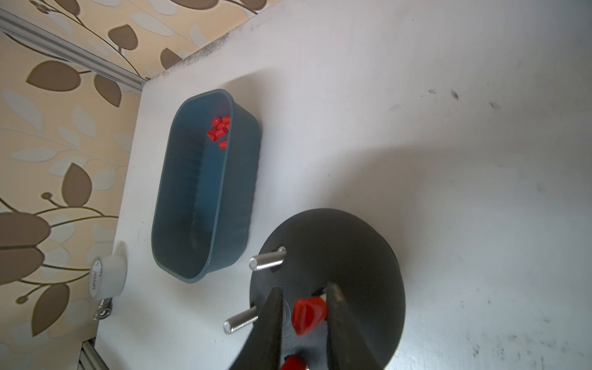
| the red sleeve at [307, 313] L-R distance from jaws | 2 mm right |
